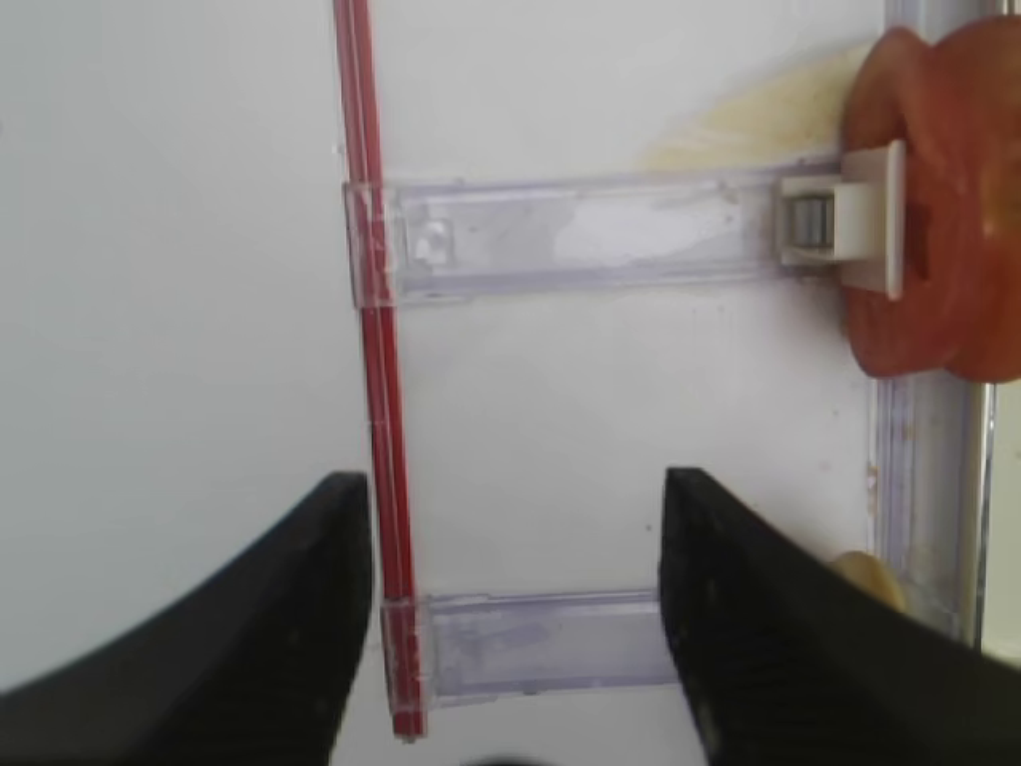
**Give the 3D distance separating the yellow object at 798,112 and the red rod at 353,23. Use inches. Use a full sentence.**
The distance from the yellow object at 798,112 to the red rod at 353,23 is 5.5 inches.

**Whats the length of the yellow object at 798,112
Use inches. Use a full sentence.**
The longest visible dimension of the yellow object at 798,112 is 2.5 inches.

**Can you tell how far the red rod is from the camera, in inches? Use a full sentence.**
Relative to the camera, the red rod sits at a depth of 9.4 inches.

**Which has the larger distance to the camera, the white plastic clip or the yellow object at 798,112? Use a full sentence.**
In terms of distance to the camera, between the white plastic clip and the yellow object at 798,112 the larger belongs to the yellow object.

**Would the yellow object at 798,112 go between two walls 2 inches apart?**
yes

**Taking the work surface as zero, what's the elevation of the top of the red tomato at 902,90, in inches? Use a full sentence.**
The top of the red tomato at 902,90 is 2.4 inches above the work surface.

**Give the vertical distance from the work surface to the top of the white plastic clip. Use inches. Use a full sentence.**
Measured up from the work surface, the highest point of the white plastic clip is at 2.1 inches.

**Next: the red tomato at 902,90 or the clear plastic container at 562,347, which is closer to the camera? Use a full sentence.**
Looking at the red tomato at 902,90 and the clear plastic container at 562,347, the camera sits closer to the red tomato.

